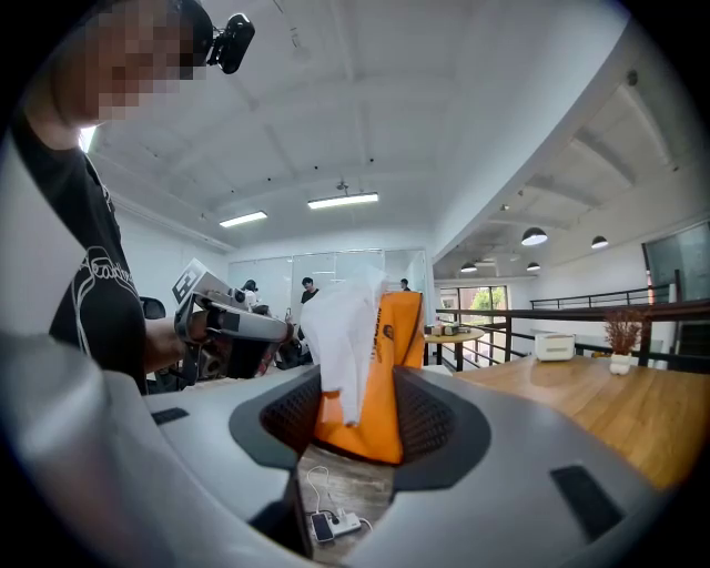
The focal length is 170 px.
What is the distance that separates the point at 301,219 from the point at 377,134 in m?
2.874

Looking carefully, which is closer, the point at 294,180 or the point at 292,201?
the point at 294,180

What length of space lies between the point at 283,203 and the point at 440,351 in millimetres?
4569

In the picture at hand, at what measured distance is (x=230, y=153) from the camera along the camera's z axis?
230.3 centimetres

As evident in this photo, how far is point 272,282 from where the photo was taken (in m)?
4.236

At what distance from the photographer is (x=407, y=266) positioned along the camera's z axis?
393.9cm

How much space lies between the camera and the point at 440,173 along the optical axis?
278.9cm

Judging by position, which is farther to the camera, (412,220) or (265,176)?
(412,220)

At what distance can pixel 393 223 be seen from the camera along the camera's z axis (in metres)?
4.007

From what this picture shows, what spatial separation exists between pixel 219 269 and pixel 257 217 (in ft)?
8.656

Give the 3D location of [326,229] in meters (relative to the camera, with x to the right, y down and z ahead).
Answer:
(-0.758, -1.456, 4.228)

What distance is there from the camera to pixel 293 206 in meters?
3.950

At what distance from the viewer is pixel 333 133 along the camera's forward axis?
7.575 feet

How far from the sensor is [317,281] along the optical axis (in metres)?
4.069

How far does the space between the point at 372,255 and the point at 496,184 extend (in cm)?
290.4

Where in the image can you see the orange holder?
(402, 334)

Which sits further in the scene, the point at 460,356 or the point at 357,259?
the point at 357,259

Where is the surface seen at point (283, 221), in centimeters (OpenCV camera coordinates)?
(-206.4, -181.3, 440.9)
